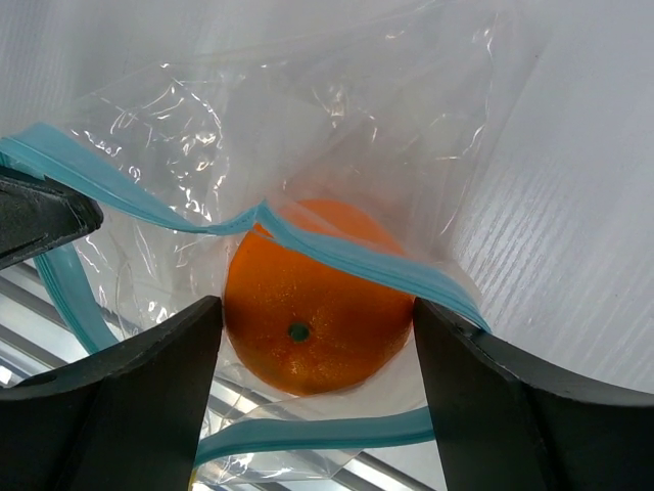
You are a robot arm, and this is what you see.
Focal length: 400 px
Judging by eye, the point at 390,172 is 0.182 m from the camera.
Of the pair the point at 400,472 and the orange fruit at 312,307, the one farther out is the point at 400,472.
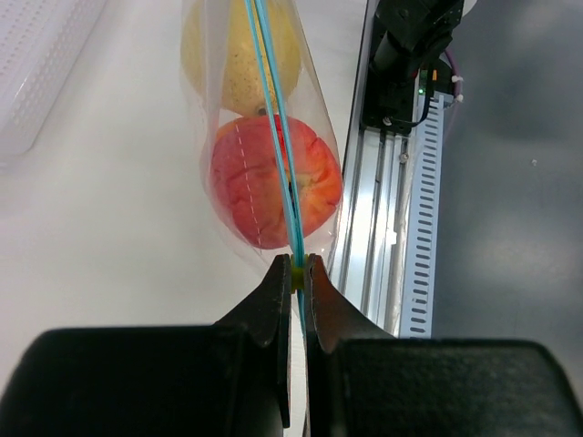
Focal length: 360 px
Judging by eye, the point at 514,47 is 0.555 m from the camera.
Of the pair the red fruit at 264,187 and the point at 556,322, the one farther out is the point at 556,322.
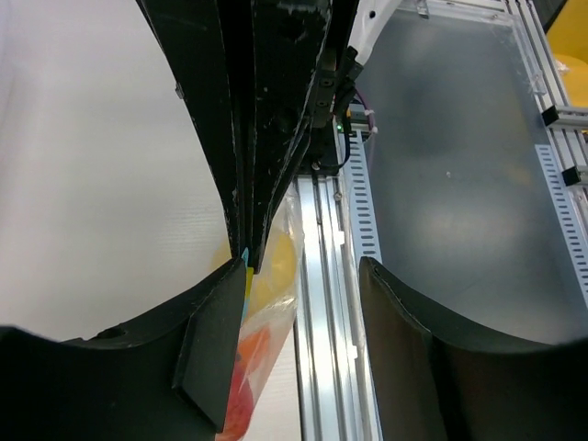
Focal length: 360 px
Judging by eye, the point at 503,336 is 0.071 m from the camera.
Of the pair the point at 436,314 and the point at 367,413, the one farther out is the point at 367,413.
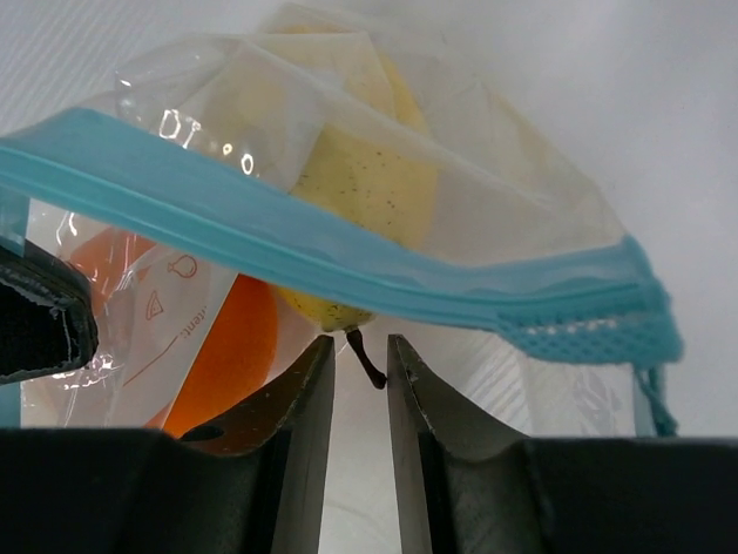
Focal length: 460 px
Judging by eye, the point at 603,121 is 0.172 m from the camera.
